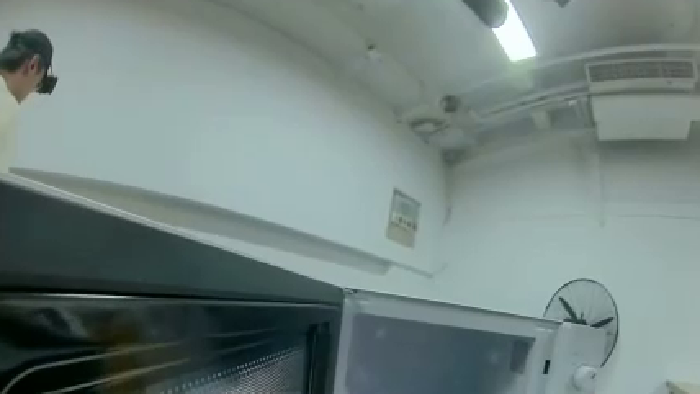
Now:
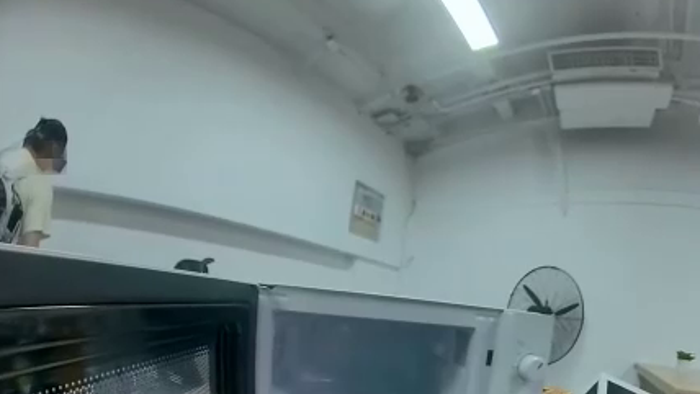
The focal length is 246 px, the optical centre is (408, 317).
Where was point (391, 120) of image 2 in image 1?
[429, 129]
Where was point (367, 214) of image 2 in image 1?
[403, 221]
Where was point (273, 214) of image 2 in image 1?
[315, 219]
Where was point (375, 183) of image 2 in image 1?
[412, 191]
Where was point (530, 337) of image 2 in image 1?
[585, 349]
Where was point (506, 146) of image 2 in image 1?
[542, 156]
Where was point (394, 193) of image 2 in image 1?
[430, 201]
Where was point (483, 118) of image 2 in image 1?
[519, 128]
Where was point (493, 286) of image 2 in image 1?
[528, 296]
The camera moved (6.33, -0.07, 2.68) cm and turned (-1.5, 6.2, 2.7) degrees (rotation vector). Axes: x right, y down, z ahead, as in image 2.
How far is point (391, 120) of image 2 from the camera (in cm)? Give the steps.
Same point in image 1: (429, 129)
Lens distortion: too large to triangulate
Depth by eye ≈ 227.7 cm
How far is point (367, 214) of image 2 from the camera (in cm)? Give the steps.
Same point in image 1: (403, 221)
Lens distortion: small
With the camera's turn undone = (403, 221) rotated by (1.5, -6.2, -2.7) degrees = (371, 214)
Disparity in x = 371 − 367 = 4 px, too small to triangulate
Depth by eye ≈ 244.1 cm
